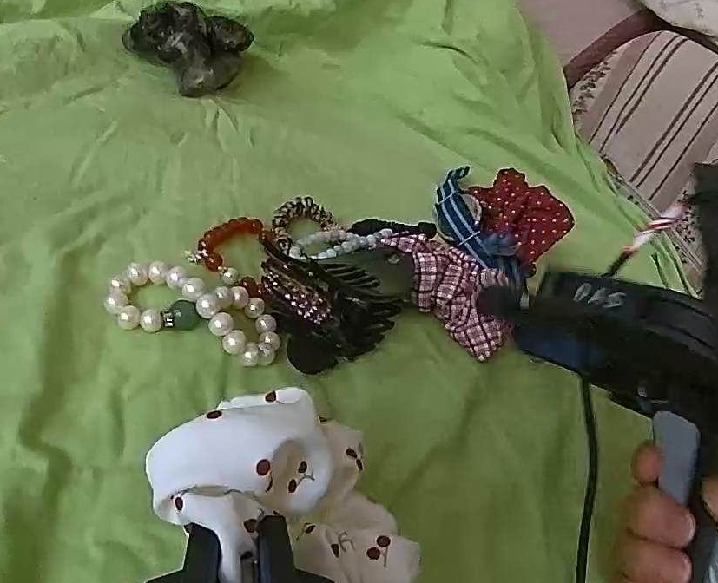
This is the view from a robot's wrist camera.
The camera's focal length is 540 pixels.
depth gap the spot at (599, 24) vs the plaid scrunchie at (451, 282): 409 mm.
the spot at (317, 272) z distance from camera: 245 mm.
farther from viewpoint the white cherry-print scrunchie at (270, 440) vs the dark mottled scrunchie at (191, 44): The dark mottled scrunchie.
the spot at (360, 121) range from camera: 477 mm.
